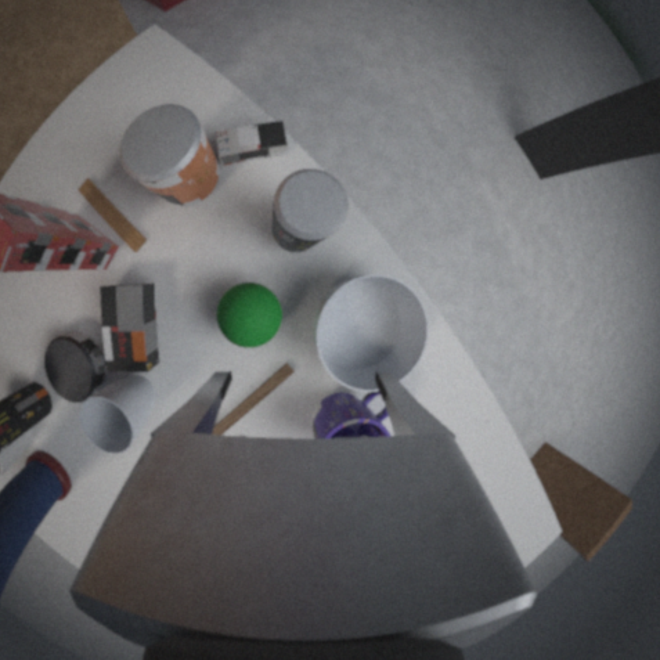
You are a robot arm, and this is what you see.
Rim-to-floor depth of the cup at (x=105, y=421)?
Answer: 8.8 centimetres
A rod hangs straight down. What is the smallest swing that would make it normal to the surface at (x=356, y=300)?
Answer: 0°
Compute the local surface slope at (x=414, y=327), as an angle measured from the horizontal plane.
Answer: 84°
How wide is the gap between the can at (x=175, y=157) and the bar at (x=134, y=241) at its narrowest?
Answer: 4.7 centimetres
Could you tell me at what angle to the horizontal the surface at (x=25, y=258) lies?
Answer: 90°
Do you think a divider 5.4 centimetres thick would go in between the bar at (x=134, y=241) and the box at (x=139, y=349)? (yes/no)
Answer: no
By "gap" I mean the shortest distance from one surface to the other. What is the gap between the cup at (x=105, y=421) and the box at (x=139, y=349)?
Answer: 1.1 centimetres
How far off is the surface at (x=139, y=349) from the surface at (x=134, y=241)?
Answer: 12.2 centimetres
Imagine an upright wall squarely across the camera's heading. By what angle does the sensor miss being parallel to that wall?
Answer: 75°
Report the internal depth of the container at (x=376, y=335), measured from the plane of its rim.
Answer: 5.5 centimetres
